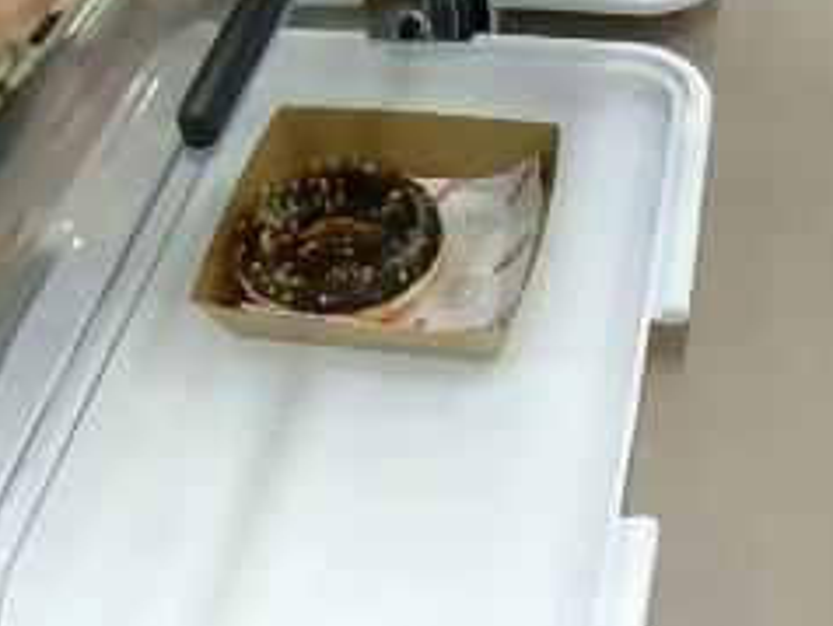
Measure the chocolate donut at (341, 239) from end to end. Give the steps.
True span ≈ 9.1 cm
Endpoints: (240, 229), (439, 247)
Span in the image = √((439 − 240)² + (247 − 229)²) = 200 px
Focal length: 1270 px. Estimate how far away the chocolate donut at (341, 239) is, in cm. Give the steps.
Depth = focal length × true span / span in the image = 1270 × 9.1 / 200 = 57.8 cm
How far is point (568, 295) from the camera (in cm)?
55.6
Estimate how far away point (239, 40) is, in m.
0.381
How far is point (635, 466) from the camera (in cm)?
50.2
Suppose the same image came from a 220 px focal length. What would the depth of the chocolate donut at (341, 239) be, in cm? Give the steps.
Depth = focal length × true span / span in the image = 220 × 9.1 / 200 = 10.0 cm
